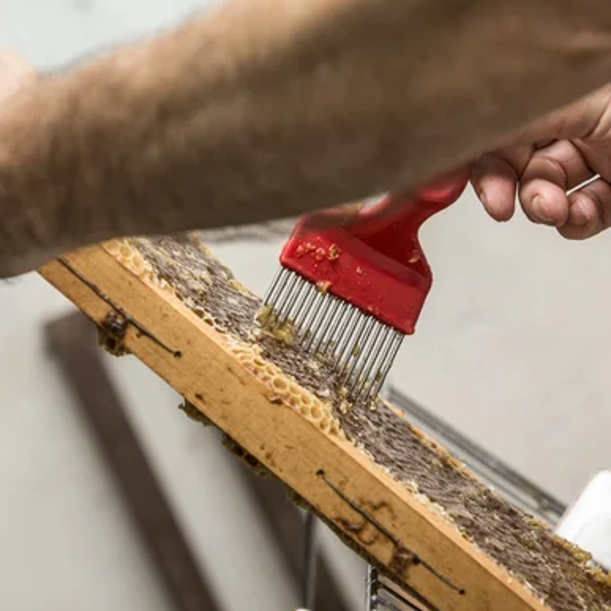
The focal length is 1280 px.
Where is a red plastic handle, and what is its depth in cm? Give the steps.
Pixel: (376, 253)
Endpoints: (316, 284), (466, 185)
Apparent size = √((466 − 316)² + (284 − 185)²) = 180 px
True size ≈ 7.7 cm
Depth = focal length × true size ÷ apparent size = 1280 × 7.7 ÷ 180 = 54.8 cm
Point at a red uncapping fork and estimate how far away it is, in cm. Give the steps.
Pixel: (357, 284)
Endpoints: (310, 356), (464, 171)
Apparent size = √((464 − 310)² + (356 − 171)²) = 241 px
True size ≈ 10.4 cm
Depth = focal length × true size ÷ apparent size = 1280 × 10.4 ÷ 241 = 55.2 cm
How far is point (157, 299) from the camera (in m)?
0.512
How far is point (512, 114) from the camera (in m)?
0.367
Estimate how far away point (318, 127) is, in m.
0.371
